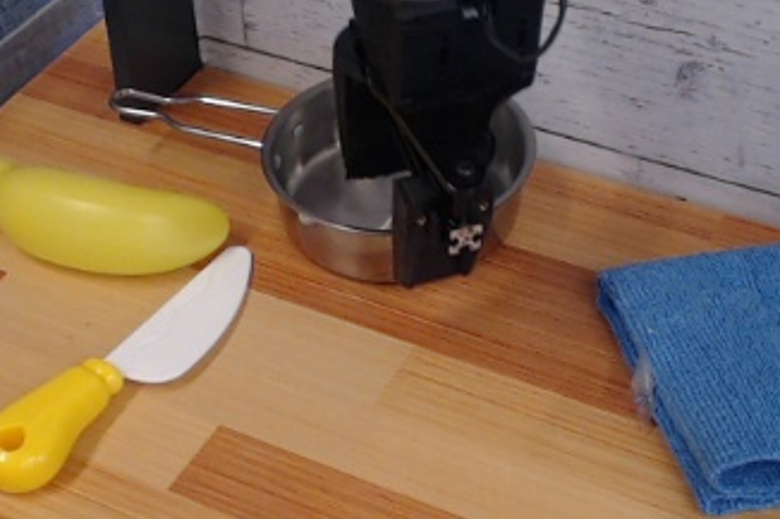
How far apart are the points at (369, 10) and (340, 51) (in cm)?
4.2
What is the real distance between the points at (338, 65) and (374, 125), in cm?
2.8
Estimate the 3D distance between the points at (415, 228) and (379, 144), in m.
0.072
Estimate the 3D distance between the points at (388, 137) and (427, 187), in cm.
7.2
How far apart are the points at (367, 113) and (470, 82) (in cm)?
6.1
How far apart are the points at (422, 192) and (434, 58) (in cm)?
3.9
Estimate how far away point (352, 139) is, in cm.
49.6
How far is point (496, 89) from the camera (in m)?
0.440
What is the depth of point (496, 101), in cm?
43.7
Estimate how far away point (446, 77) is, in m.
0.431
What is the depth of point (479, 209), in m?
0.443
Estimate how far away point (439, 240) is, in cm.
44.8
